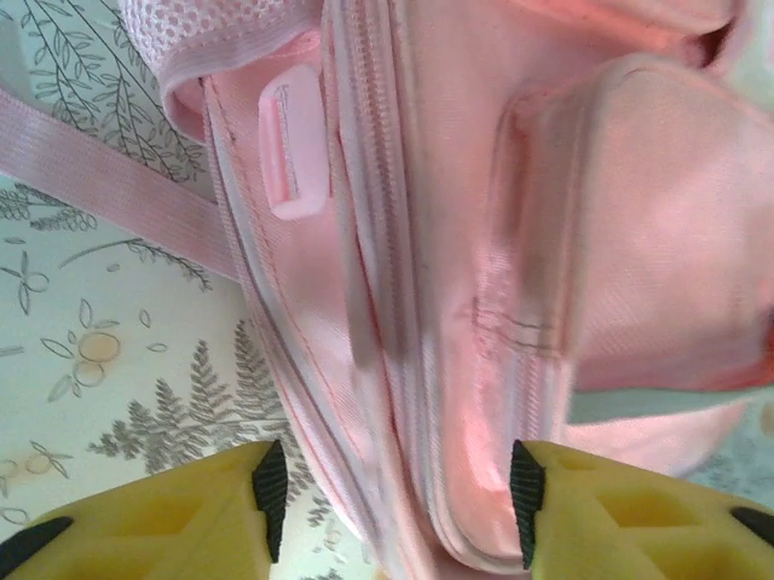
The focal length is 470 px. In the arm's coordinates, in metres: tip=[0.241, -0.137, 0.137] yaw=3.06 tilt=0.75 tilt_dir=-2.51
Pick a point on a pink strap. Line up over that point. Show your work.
Pink strap: at (46, 154)
Going straight down, the gripper lands at: (225, 376)
Gap right in the image: about -0.061 m
Gap up in the image: about 0.084 m
Image right, in the arm's axes = (cos(yaw), sin(yaw)) = (cos(3.06), sin(3.06)) = (-0.997, 0.082)
Image up, in the arm's axes = (-sin(yaw), cos(yaw)) = (-0.082, -0.997)
Move = gap right * image right + gap up * image up = -0.061 * (-0.997, 0.082) + 0.084 * (-0.082, -0.997) = (0.054, -0.089) m
Goal = tip + move = (0.241, -0.137) + (0.054, -0.089) = (0.295, -0.226) m
Distance to move = sqrt(0.054^2 + (-0.089)^2) = 0.104 m
Lined up before the move (within 0.02 m)? 0.104 >= 0.02, so no
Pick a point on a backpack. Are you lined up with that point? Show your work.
Backpack: at (490, 218)
Going straight down, the gripper lands at: (225, 376)
Gap right in the image: about 0.042 m
Gap up in the image: about 0.055 m
Image right, in the arm's axes = (cos(yaw), sin(yaw)) = (cos(3.06), sin(3.06)) = (-0.997, 0.082)
Image up, in the arm's axes = (-sin(yaw), cos(yaw)) = (-0.082, -0.997)
Move = gap right * image right + gap up * image up = 0.042 * (-0.997, 0.082) + 0.055 * (-0.082, -0.997) = (-0.046, -0.051) m
Goal = tip + move = (0.241, -0.137) + (-0.046, -0.051) = (0.195, -0.188) m
Distance to move = sqrt((-0.046)^2 + (-0.051)^2) = 0.069 m
Lined up (within 0.02 m)? 0.069 >= 0.02, so no
